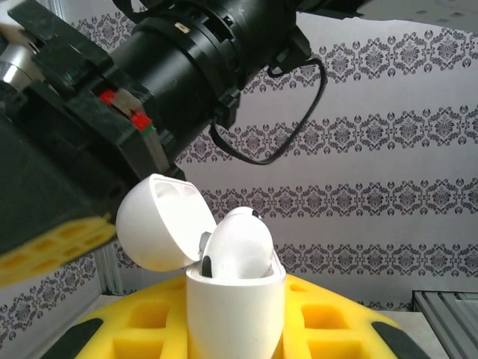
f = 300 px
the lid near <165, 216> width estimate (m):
0.021
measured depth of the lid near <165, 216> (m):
0.064
